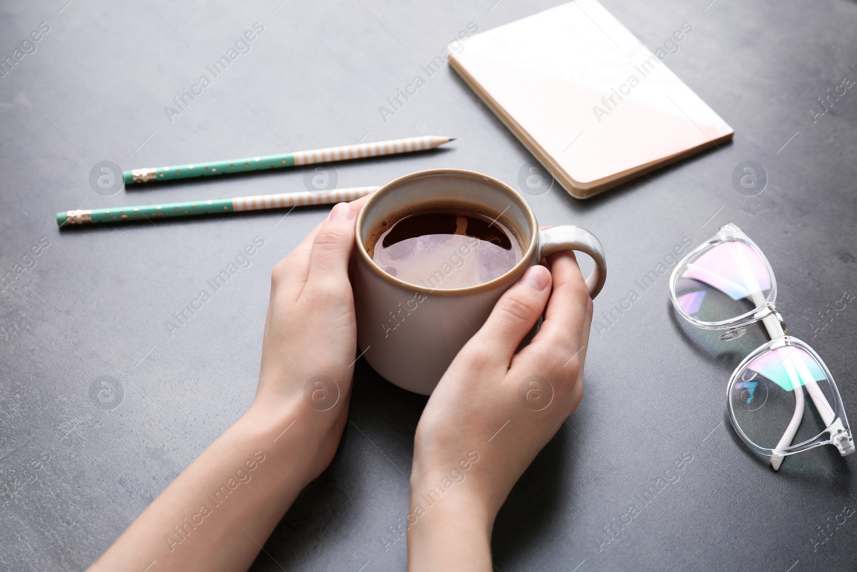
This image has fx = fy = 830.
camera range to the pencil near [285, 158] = 48.2 centimeters
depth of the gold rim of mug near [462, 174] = 36.6 centimeters
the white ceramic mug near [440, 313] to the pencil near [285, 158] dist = 19.2 centimeters
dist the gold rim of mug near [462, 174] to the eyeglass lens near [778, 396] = 18.4 centimeters
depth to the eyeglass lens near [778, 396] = 39.2 centimeters
